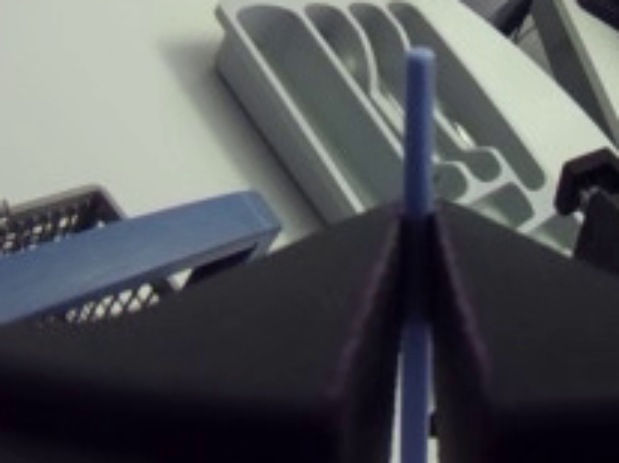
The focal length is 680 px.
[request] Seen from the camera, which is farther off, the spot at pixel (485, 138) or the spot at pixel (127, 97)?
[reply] The spot at pixel (485, 138)
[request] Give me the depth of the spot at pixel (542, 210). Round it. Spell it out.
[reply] Sixty-three centimetres
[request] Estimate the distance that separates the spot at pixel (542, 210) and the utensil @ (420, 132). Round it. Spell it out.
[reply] Fifty-six centimetres
